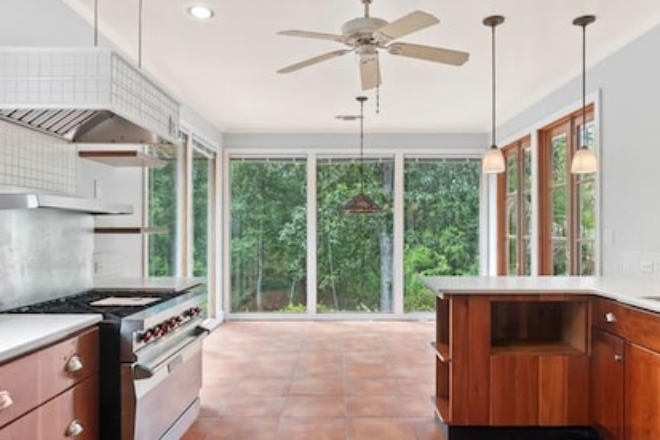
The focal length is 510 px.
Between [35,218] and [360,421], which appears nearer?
[35,218]

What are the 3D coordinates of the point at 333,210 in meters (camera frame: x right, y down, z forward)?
(0.03, -0.13, 6.89)

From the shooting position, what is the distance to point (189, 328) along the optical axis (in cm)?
280

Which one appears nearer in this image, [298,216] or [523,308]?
[523,308]

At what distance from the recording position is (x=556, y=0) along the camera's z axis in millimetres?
3084

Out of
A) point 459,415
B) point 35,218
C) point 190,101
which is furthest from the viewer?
point 190,101

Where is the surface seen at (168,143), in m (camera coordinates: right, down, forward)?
(-1.03, -0.49, 3.22)

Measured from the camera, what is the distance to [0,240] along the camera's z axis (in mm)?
2262

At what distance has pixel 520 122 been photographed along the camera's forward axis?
19.0 feet

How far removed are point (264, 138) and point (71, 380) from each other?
521 cm

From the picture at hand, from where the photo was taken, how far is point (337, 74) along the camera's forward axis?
14.7 feet

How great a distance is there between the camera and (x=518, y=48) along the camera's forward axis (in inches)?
154

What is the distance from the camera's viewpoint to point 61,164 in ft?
9.52

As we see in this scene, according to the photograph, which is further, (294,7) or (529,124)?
(529,124)

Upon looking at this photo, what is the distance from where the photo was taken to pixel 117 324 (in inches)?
82.5

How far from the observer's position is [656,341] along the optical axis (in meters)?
2.42

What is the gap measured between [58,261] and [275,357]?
262 cm

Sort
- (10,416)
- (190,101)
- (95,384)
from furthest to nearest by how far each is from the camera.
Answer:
(190,101) → (95,384) → (10,416)

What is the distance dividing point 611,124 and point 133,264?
12.4ft

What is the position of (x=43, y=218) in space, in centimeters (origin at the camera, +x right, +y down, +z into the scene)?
(-148, -1, 260)

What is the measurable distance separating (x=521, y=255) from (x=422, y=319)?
1.59 metres

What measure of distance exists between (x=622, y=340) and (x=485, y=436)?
939 mm

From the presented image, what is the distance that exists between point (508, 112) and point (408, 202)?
5.57 ft
